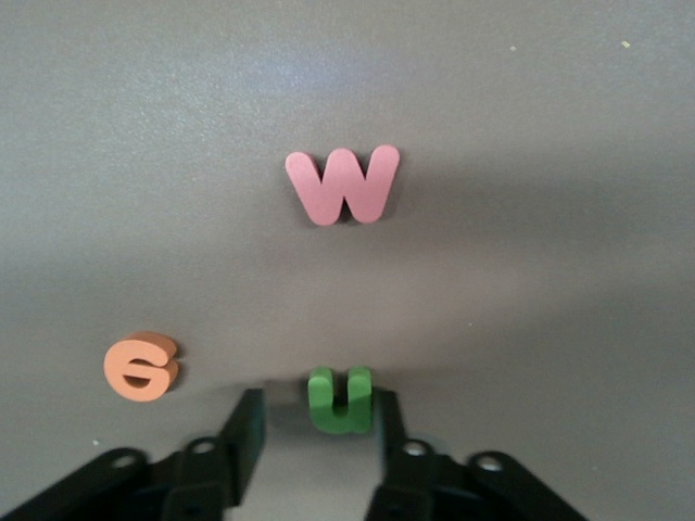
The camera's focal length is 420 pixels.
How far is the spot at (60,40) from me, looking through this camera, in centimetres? roughly 13.7 centimetres
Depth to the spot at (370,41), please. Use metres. roughly 0.131 metres
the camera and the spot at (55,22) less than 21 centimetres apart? yep
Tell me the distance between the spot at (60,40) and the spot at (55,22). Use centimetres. roughly 0.5 centimetres
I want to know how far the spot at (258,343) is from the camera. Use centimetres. roughly 15.8 centimetres
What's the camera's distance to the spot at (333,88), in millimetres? roughly 135 millimetres
